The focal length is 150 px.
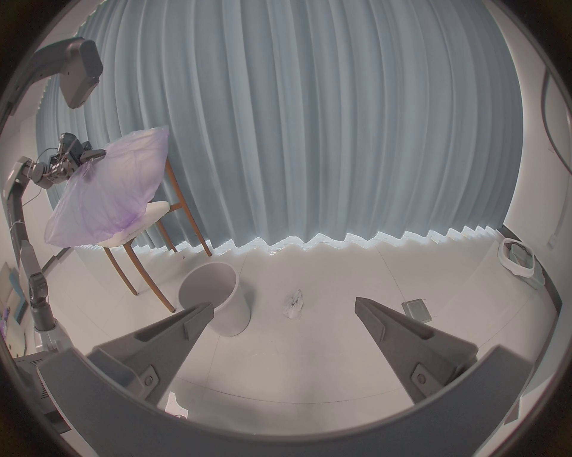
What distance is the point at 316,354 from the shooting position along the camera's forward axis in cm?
43.9

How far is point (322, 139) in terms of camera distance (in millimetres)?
625

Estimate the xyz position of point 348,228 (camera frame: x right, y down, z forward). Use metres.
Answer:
(0.388, -0.008, 0.906)

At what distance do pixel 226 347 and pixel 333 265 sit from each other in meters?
0.617

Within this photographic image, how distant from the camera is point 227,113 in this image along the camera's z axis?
0.604m

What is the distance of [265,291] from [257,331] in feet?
0.642

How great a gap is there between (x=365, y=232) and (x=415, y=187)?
40.7cm

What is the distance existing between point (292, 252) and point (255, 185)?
0.424 m

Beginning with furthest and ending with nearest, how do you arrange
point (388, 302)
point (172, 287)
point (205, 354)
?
point (172, 287) → point (388, 302) → point (205, 354)

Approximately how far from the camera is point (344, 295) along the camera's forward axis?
626 millimetres

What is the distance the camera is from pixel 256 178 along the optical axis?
75.9cm

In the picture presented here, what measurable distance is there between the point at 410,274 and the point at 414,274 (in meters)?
0.025

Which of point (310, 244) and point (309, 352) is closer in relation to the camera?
point (309, 352)

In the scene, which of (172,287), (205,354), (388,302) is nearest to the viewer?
(205,354)

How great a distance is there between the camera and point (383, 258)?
77.0 centimetres

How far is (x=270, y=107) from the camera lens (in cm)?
57.8

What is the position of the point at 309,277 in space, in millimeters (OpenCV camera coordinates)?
(117, 234, 731)

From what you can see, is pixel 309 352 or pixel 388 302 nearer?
pixel 309 352

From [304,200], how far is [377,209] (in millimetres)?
430

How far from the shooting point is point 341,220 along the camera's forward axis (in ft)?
2.830

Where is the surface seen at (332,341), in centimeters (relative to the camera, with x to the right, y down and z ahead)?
(17.2, 40.3, 47.0)

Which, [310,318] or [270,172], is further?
[270,172]

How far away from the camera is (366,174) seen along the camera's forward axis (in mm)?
701
